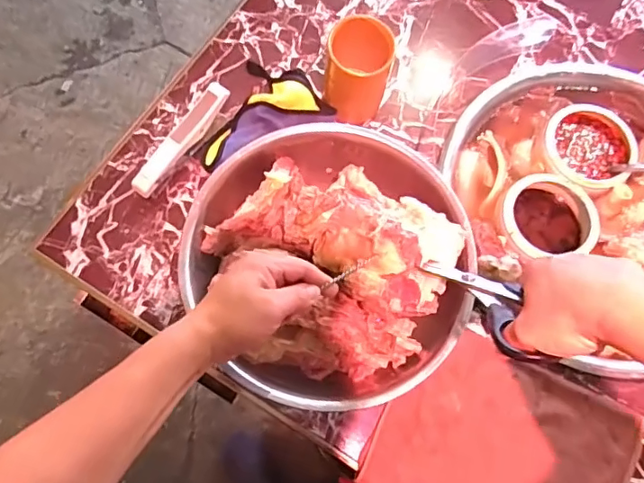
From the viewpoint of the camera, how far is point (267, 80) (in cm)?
74.9

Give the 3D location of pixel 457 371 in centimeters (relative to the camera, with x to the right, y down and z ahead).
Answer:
(16.1, 15.4, 63.8)

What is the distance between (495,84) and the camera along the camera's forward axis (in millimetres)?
763

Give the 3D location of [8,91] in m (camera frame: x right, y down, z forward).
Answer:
(-0.998, -0.479, 1.635)

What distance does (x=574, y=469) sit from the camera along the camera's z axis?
61.6 centimetres

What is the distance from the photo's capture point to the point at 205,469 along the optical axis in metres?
1.388

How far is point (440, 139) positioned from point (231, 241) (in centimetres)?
33.2

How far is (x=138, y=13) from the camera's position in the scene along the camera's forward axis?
1747mm

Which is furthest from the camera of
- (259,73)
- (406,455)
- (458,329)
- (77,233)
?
(259,73)

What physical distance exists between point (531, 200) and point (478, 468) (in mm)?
364

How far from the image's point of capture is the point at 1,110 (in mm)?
1630

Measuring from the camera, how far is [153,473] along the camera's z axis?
53.09 inches

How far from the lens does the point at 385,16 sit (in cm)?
79.2

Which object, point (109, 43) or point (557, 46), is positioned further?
point (109, 43)

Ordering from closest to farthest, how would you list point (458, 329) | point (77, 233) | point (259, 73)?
1. point (458, 329)
2. point (77, 233)
3. point (259, 73)

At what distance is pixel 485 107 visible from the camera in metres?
0.748

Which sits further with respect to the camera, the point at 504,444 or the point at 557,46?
the point at 557,46

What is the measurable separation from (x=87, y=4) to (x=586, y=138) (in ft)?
5.512

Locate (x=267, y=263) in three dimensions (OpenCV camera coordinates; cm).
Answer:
(-4.7, 1.9, 46.0)

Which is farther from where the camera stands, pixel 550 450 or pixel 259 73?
pixel 259 73

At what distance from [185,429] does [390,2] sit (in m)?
1.135

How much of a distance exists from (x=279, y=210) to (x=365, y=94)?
0.683 feet

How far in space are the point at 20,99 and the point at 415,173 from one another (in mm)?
1528
